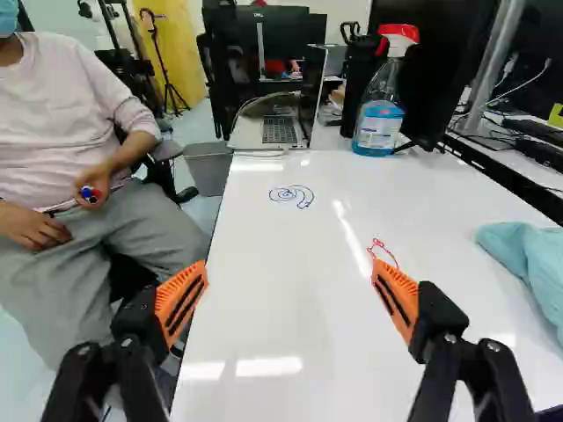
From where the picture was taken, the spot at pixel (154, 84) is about 2.924 meters away.
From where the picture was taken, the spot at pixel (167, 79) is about 3.095 meters away.
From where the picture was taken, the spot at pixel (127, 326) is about 0.103 meters away.
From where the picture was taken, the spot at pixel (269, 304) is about 0.238 meters away.
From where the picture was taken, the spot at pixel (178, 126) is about 3.048 meters away.
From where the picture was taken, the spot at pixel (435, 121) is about 0.458 meters away.
